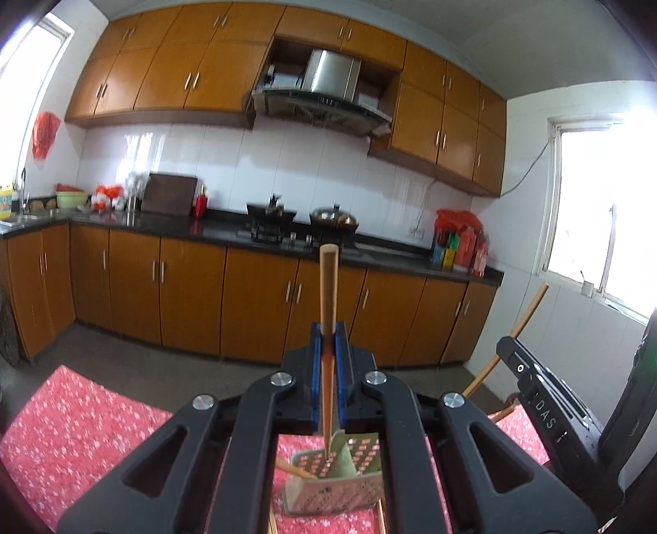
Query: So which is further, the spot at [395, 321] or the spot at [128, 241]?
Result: The spot at [395, 321], it's more distant.
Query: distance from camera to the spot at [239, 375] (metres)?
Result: The depth is 1.30 metres.
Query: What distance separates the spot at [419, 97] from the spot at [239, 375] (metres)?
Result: It comes to 2.12 metres.
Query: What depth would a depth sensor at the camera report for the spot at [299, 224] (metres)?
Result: That's 1.67 metres.
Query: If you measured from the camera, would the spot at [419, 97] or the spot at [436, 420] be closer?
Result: The spot at [436, 420] is nearer.
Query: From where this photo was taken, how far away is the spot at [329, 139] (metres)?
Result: It's about 1.68 metres away.
